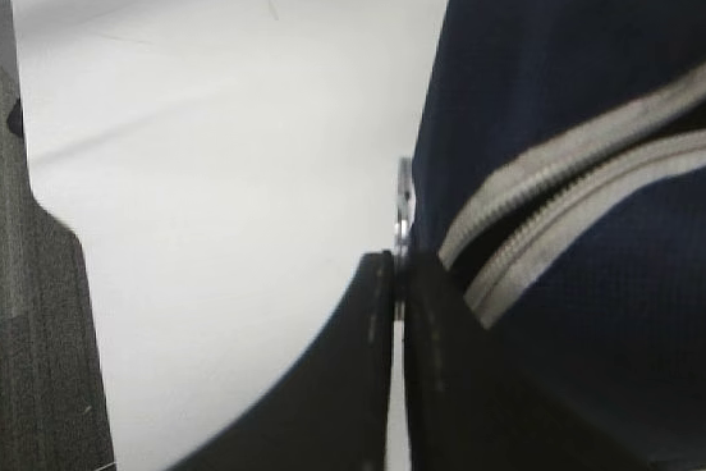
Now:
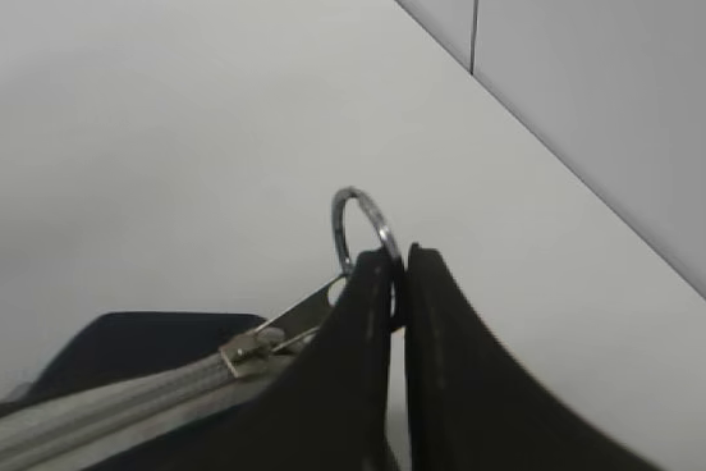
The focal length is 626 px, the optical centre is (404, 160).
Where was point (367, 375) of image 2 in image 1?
on the gripper
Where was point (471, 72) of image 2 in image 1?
out of view
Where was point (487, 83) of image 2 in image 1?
out of view
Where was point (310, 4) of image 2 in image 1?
out of view
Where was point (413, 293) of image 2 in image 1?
on the gripper
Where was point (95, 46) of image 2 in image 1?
out of view
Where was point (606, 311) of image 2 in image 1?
out of view
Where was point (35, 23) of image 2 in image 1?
out of view
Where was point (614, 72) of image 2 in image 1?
out of view
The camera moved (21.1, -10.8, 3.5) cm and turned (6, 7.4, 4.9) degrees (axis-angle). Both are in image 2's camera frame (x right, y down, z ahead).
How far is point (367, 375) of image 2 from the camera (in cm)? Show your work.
In image 1: it moves with the camera, so can't triangulate
Estimated depth ≈ 7.7 cm
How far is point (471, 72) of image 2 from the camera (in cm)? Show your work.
In image 1: out of view, so can't triangulate
Estimated depth ≈ 53.1 cm
